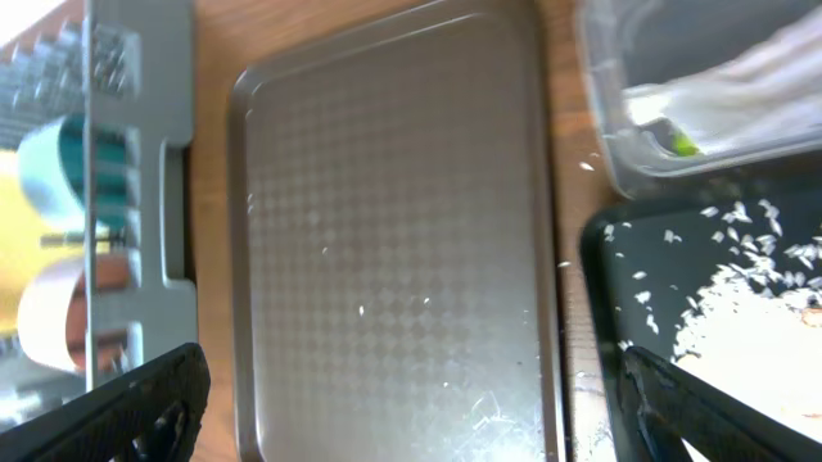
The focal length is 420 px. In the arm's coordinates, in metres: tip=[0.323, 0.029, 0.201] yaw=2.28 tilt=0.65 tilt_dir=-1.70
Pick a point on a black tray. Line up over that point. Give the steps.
Black tray: at (677, 263)
Going straight down, the gripper lands at: (548, 294)
Error right in the picture ≈ 0.074 m
Error up in the picture ≈ 0.021 m
Picture right, in the arm's axes = (cos(yaw), sin(yaw)) = (cos(2.28), sin(2.28)) = (-0.651, 0.759)
Picture up, in the arm's axes = (-sin(yaw), cos(yaw)) = (-0.759, -0.651)
Move = error right · picture right + error up · picture up = 0.074 · (-0.651, 0.759) + 0.021 · (-0.759, -0.651) = (-0.064, 0.042) m
New position = tip + move = (0.323, 0.029) + (-0.064, 0.042) = (0.259, 0.071) m
Length of the move = √((-0.064)² + 0.042²) = 0.077 m
Lined up before the move (within 0.02 m)? 0.077 ≥ 0.02, so no
